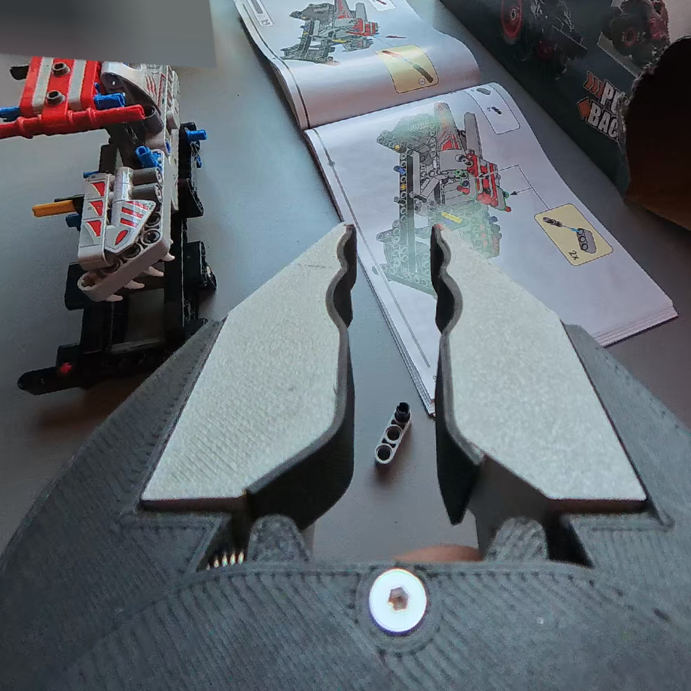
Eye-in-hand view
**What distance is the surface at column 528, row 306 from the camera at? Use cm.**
That's 9.7 centimetres.

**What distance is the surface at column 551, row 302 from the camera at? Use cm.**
That's 21.5 centimetres.

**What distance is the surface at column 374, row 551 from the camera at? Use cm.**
That's 17.8 centimetres.

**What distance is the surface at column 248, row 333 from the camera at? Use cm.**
That's 9.5 centimetres.

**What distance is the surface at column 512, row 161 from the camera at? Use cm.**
That's 25.4 centimetres.

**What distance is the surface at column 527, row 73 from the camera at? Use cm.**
That's 28.0 centimetres.

